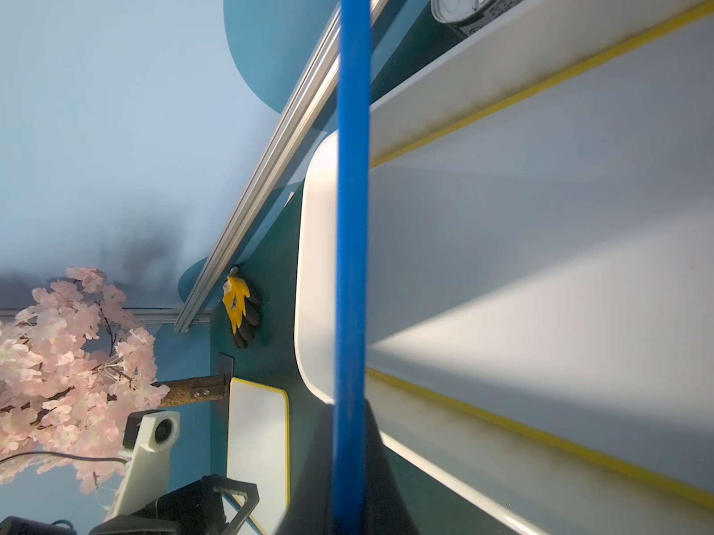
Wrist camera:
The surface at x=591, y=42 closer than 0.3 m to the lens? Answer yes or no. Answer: Yes.
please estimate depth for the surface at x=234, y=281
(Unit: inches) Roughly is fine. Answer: 26 in.
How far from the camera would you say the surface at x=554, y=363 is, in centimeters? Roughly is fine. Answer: 19 cm.
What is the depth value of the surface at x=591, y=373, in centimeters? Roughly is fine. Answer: 18 cm.
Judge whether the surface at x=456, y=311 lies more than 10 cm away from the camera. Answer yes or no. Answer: Yes.
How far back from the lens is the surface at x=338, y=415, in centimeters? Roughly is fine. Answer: 6 cm.
